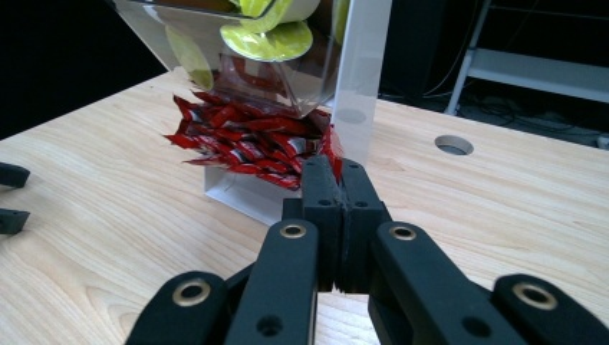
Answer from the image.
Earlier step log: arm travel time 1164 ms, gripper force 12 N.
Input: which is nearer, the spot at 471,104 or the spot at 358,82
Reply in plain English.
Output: It looks like the spot at 358,82 is nearer.
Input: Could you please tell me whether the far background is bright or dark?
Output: The far background is mostly dark.
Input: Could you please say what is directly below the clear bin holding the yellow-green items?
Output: A pile of red packets
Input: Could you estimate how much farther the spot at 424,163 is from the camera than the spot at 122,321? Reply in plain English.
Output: Something like 15.6 cm.
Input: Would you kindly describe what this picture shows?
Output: A black robot gripper is in front of a dispenser on a light wooden table, with red packets in its lower part and yellow-green lidded items in a clear bin above.
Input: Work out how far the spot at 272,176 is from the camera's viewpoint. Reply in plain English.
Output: Depth: 23.2 cm.
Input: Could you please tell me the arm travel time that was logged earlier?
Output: 1164 ms
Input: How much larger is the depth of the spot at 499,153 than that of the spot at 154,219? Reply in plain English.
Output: The spot at 499,153 sits 9.1 cm further back.
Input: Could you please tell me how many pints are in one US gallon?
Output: 8 pints
